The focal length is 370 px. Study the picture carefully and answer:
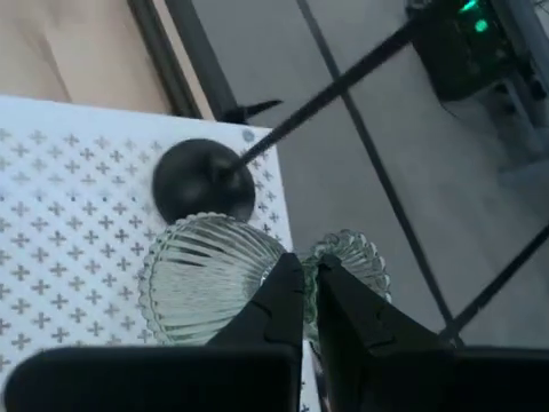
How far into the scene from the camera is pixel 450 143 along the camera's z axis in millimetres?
2361

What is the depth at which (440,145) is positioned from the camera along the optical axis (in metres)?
2.300

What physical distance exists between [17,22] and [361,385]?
0.431 metres

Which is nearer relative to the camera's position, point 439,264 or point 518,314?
point 439,264

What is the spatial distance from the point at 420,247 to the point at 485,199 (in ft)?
2.685

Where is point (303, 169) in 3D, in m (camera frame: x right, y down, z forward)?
(0.128, -0.158, 1.642)

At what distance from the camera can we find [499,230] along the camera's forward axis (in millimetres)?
2380

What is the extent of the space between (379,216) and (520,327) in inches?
48.57

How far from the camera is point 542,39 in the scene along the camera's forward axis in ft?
6.987

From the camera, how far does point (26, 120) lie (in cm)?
19.9

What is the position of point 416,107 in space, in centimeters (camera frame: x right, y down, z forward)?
(87.1, -60.5, 228.1)

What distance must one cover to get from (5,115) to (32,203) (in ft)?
0.163

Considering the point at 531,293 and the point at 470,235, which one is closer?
the point at 470,235

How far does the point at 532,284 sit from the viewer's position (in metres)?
2.417

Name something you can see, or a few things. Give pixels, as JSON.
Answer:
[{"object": "glass holder", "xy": [206, 278]}]

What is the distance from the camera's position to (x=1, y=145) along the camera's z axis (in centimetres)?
19.0

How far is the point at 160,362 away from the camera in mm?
35

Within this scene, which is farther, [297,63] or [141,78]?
[297,63]
